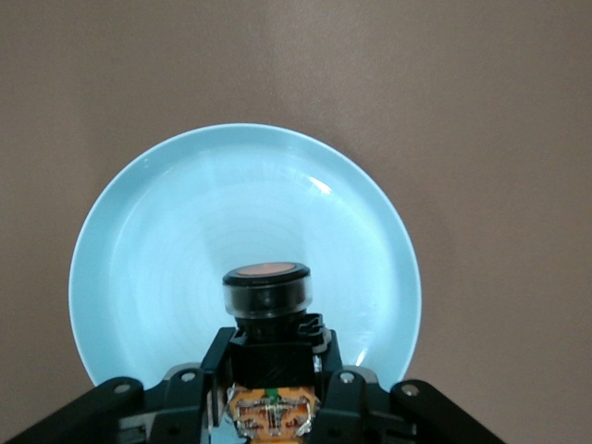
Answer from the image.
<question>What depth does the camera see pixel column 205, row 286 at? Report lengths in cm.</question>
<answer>about 20.4 cm</answer>
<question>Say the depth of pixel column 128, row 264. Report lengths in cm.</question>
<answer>about 20.3 cm</answer>
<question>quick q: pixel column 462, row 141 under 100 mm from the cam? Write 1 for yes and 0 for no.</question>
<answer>0</answer>
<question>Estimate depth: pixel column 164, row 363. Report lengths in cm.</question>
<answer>about 20.6 cm</answer>
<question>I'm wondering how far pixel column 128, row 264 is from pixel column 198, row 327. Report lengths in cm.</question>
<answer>about 5.4 cm</answer>
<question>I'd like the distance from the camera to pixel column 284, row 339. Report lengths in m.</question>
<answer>about 0.132 m</answer>
